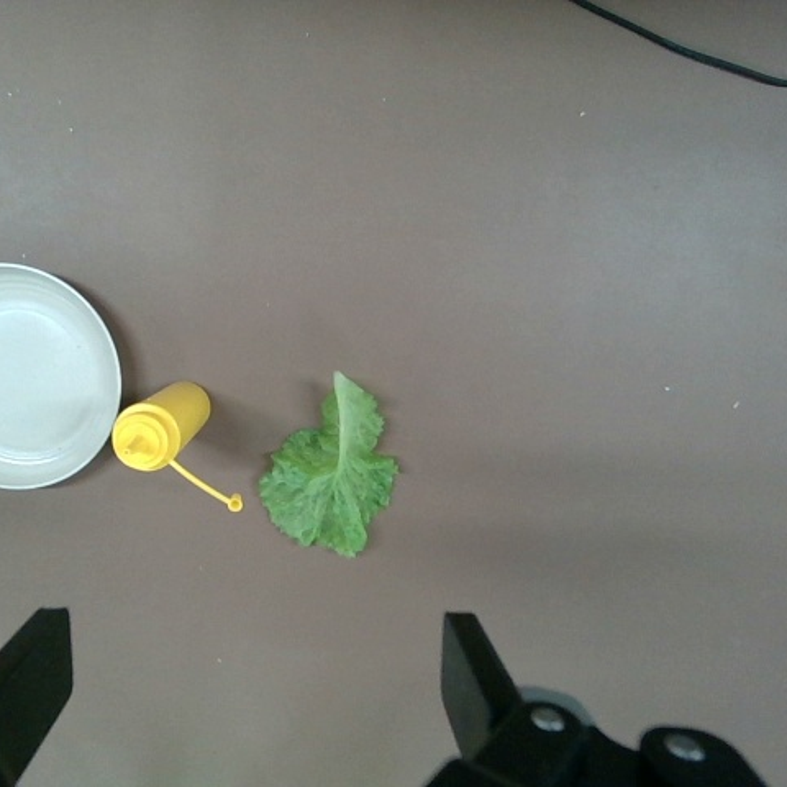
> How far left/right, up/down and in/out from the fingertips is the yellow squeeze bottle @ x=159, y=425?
To get to the yellow squeeze bottle @ x=159, y=425: 8.4cm to the left, 1.0cm up and 26.6cm forward.
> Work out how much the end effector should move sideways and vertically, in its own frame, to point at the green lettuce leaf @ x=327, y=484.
The alignment correction needed for the green lettuce leaf @ x=327, y=484 in gripper coordinates is 3.5cm to the right and 6.4cm down.
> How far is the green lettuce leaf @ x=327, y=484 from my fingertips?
About 39.9cm straight-line.
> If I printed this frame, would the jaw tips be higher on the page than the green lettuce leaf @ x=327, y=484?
No.
